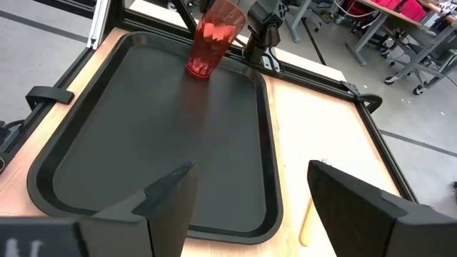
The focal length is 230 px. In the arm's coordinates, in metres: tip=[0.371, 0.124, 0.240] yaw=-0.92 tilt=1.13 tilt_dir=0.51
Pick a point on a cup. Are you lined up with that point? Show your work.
Cup: at (213, 37)
Spot straight below the gripper: below the picture
Error right in the picture ≈ -0.008 m
Error up in the picture ≈ 0.389 m
Picture right, in the arm's axes = (cos(yaw), sin(yaw)) = (cos(-0.92), sin(-0.92)) = (0.606, -0.796)
Picture up, in the arm's axes = (-sin(yaw), cos(yaw)) = (0.796, 0.606)
Move = error right * picture right + error up * picture up = -0.008 * (0.606, -0.796) + 0.389 * (0.796, 0.606) = (0.305, 0.242) m
Goal = tip + move = (0.371, 0.124) + (0.305, 0.242) = (0.676, 0.366) m
Length of the move = sqrt(0.305^2 + 0.242^2) = 0.389 m
Lined up (within 0.02 m)? 0.389 >= 0.02, so no
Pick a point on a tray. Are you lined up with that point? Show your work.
Tray: at (128, 143)
Spot straight below the gripper: below the picture
Error right in the picture ≈ -0.110 m
Error up in the picture ≈ 0.179 m
Picture right, in the arm's axes = (cos(yaw), sin(yaw)) = (cos(-0.92), sin(-0.92)) = (0.606, -0.796)
Picture up, in the arm's axes = (-sin(yaw), cos(yaw)) = (0.796, 0.606)
Move = error right * picture right + error up * picture up = -0.110 * (0.606, -0.796) + 0.179 * (0.796, 0.606) = (0.076, 0.196) m
Goal = tip + move = (0.371, 0.124) + (0.076, 0.196) = (0.447, 0.320) m
Length of the move = sqrt(0.076^2 + 0.196^2) = 0.210 m
Lined up (within 0.02 m)? 0.210 >= 0.02, so no
